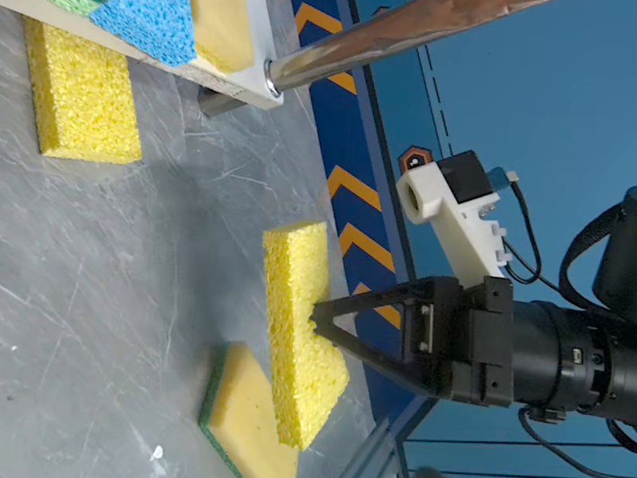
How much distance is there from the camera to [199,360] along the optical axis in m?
0.382

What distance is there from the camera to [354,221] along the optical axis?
0.817 m

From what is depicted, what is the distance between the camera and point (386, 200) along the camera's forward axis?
2.662 feet

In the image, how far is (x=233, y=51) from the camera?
12.78 inches

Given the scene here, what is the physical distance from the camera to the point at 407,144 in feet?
2.658

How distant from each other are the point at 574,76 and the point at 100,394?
2.253 ft

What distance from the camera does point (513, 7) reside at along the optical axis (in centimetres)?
39.4

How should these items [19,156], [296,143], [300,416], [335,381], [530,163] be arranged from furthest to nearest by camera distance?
1. [530,163]
2. [296,143]
3. [335,381]
4. [300,416]
5. [19,156]

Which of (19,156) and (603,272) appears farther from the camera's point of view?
(603,272)

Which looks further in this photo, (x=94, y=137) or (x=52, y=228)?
(x=94, y=137)

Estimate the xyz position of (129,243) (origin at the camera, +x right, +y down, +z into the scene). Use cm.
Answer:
(-12.1, 0.3, 32.3)

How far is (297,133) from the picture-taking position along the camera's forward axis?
69.0 cm

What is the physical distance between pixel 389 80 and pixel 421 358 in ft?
1.765

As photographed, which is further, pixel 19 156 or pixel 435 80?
pixel 435 80

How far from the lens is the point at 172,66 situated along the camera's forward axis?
283 mm

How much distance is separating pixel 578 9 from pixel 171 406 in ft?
2.217

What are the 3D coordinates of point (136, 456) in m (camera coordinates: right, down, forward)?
(-0.107, 0.121, 0.301)

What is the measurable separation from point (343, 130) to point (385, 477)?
43.8 cm

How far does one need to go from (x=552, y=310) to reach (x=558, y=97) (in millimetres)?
460

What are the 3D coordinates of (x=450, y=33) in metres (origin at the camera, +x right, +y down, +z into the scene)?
(0.086, -0.136, 0.405)

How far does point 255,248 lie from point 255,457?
178 mm

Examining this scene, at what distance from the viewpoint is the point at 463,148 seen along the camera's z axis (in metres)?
0.790

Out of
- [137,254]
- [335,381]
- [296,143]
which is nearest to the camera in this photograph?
[137,254]
